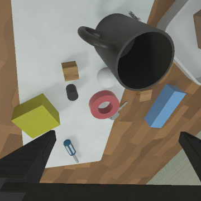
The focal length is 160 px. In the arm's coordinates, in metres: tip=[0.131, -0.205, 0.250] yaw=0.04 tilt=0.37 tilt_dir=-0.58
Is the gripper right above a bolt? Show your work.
Bolt: at (134, 16)
Spot straight below the gripper: (82, 61)
Offset right in the picture ≈ 0.087 m
Offset up in the picture ≈ 0.066 m
Picture right, in the arm's axes = (cos(yaw), sin(yaw)) = (cos(0.04), sin(0.04)) = (0.999, 0.040)
Picture up, in the arm's axes = (-sin(yaw), cos(yaw)) = (-0.040, 0.999)
Move = offset right * picture right + offset up * picture up = 0.087 * (0.999, 0.040) + 0.066 * (-0.040, 0.999) = (0.084, 0.069) m
Target = tip + move = (0.131, -0.205) + (0.084, 0.069) = (0.215, -0.136) m
Distance to move = sqrt(0.084^2 + 0.069^2) = 0.109 m
Lined up (within 0.02 m)? 0.109 >= 0.02, so no
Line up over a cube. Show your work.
Cube: at (70, 71)
Spot straight below the gripper: (82, 61)
Offset right in the picture ≈ -0.024 m
Offset up in the picture ≈ -0.004 m
Picture right, in the arm's axes = (cos(yaw), sin(yaw)) = (cos(0.04), sin(0.04)) = (0.999, 0.040)
Picture up, in the arm's axes = (-sin(yaw), cos(yaw)) = (-0.040, 0.999)
Move = offset right * picture right + offset up * picture up = -0.024 * (0.999, 0.040) + (-0.004) * (-0.040, 0.999) = (-0.024, -0.005) m
Target = tip + move = (0.131, -0.205) + (-0.024, -0.005) = (0.107, -0.210) m
Distance to move = sqrt((-0.024)^2 + (-0.005)^2) = 0.025 m
Lined up before the move (within 0.02 m)? 0.025 >= 0.02, so no
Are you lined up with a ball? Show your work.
Ball: at (106, 77)
Spot straight below the gripper: (82, 61)
Offset right in the picture ≈ 0.032 m
Offset up in the picture ≈ -0.019 m
Picture right, in the arm's axes = (cos(yaw), sin(yaw)) = (cos(0.04), sin(0.04)) = (0.999, 0.040)
Picture up, in the arm's axes = (-sin(yaw), cos(yaw)) = (-0.040, 0.999)
Move = offset right * picture right + offset up * picture up = 0.032 * (0.999, 0.040) + (-0.019) * (-0.040, 0.999) = (0.033, -0.018) m
Target = tip + move = (0.131, -0.205) + (0.033, -0.018) = (0.164, -0.223) m
Distance to move = sqrt(0.033^2 + (-0.018)^2) = 0.038 m
Lined up (within 0.02 m)? 0.038 >= 0.02, so no
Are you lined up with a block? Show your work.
Block: at (36, 116)
Spot straight below the gripper: (82, 61)
Offset right in the picture ≈ -0.092 m
Offset up in the picture ≈ -0.072 m
Picture right, in the arm's axes = (cos(yaw), sin(yaw)) = (cos(0.04), sin(0.04)) = (0.999, 0.040)
Picture up, in the arm's axes = (-sin(yaw), cos(yaw)) = (-0.040, 0.999)
Move = offset right * picture right + offset up * picture up = -0.092 * (0.999, 0.040) + (-0.072) * (-0.040, 0.999) = (-0.089, -0.076) m
Target = tip + move = (0.131, -0.205) + (-0.089, -0.076) = (0.042, -0.281) m
Distance to move = sqrt((-0.089)^2 + (-0.076)^2) = 0.117 m
Lined up (within 0.02 m)? 0.117 >= 0.02, so no
